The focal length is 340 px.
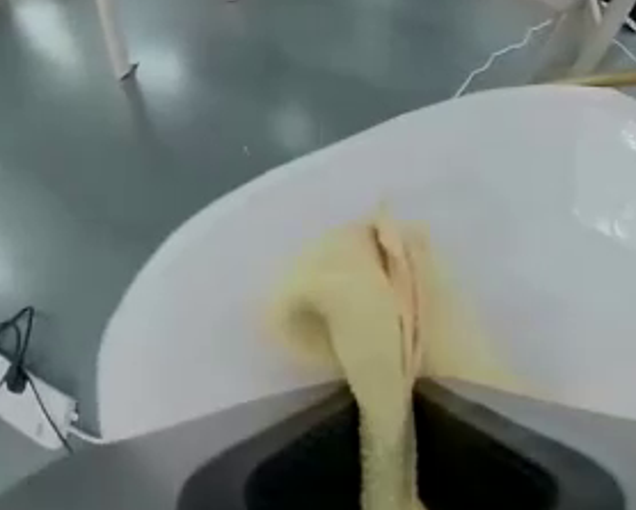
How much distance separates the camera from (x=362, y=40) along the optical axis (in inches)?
37.19

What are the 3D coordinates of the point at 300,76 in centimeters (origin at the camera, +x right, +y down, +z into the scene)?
(-5.9, -47.1, 85.3)

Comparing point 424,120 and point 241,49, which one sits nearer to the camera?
point 424,120

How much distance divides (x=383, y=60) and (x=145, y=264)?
2.687 feet

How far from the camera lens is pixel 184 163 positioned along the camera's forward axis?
0.725 m

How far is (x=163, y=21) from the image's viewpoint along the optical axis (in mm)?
956

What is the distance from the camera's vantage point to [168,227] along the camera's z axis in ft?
2.179

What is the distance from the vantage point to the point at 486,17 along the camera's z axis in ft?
3.601

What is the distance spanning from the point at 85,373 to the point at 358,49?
40.71 inches

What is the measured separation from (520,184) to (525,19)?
1.593m

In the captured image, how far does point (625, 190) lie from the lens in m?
0.168

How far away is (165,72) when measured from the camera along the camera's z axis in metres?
0.850

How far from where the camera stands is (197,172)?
71.7 centimetres

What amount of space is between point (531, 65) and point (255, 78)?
965mm

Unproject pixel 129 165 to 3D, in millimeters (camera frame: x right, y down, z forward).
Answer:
(-419, -185, 721)

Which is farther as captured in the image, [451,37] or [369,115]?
[451,37]

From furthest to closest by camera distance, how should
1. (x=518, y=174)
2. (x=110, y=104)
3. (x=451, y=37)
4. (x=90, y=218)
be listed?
(x=451, y=37) → (x=110, y=104) → (x=90, y=218) → (x=518, y=174)

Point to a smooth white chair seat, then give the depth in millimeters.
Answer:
(600,252), 163 millimeters
